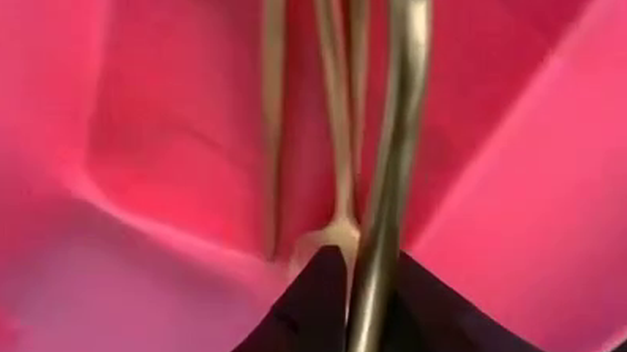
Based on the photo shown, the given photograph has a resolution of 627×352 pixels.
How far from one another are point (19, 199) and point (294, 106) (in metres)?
0.085

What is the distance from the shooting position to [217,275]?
0.184 metres

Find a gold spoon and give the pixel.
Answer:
(394,84)

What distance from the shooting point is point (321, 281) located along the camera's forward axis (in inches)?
3.35

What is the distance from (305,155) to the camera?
151 millimetres

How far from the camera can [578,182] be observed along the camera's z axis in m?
0.151

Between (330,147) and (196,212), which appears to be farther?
(196,212)

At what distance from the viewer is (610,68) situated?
0.131m

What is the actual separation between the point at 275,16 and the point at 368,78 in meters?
0.029

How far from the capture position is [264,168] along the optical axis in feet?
0.513

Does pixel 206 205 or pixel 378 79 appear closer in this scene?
pixel 378 79

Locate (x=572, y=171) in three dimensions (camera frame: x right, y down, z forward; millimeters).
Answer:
(75, -1, 149)

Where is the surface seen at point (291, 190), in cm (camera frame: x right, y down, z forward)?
(-0.7, 0.4, 15.9)

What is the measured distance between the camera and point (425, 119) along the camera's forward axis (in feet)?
0.470

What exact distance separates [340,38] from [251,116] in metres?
0.035

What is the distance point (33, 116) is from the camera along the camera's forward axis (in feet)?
0.482

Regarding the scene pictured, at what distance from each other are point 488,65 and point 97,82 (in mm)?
108

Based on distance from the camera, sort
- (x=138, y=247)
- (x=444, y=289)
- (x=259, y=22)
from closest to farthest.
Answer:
(x=444, y=289)
(x=259, y=22)
(x=138, y=247)
